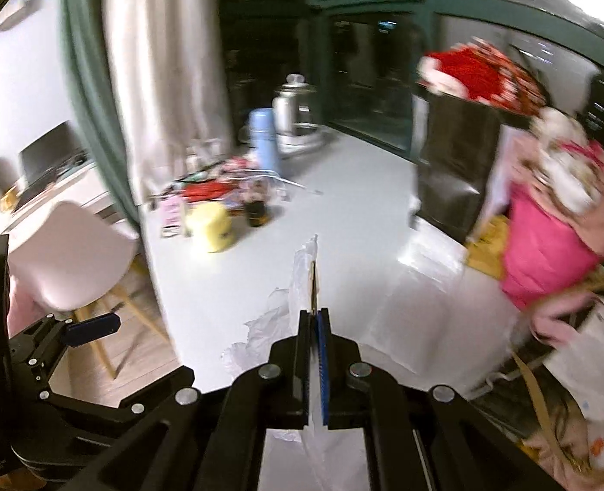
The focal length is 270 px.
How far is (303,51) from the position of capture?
2.845ft

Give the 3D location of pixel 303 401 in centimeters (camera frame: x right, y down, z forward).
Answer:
(0.0, 4.6, 6.8)

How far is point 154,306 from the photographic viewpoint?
45.39 inches

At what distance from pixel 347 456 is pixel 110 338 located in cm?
128.5

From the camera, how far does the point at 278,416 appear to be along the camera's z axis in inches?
2.50

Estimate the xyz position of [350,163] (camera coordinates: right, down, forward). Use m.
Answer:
(0.149, -0.256, 0.784)

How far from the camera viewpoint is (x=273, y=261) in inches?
19.43

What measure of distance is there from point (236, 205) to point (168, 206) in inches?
9.03

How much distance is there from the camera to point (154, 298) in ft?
3.897

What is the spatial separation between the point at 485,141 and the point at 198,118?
730 millimetres

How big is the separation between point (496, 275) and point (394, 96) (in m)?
0.661

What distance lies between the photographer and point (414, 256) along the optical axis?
44.5 centimetres

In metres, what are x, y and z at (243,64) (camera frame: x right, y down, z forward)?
(-0.266, -0.798, 0.944)

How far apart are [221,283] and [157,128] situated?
0.481 m

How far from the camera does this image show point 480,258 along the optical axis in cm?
43.9

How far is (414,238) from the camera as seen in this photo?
0.454 m

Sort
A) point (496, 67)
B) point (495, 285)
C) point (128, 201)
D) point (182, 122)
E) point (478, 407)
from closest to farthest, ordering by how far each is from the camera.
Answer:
1. point (478, 407)
2. point (496, 67)
3. point (495, 285)
4. point (182, 122)
5. point (128, 201)

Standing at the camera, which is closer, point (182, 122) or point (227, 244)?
point (227, 244)

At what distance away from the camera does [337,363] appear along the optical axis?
82 mm

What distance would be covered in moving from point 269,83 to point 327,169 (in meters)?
0.582

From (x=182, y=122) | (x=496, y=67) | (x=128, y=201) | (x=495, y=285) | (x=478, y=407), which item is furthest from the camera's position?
(x=128, y=201)

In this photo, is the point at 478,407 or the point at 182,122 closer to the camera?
the point at 478,407

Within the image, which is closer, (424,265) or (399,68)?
(424,265)
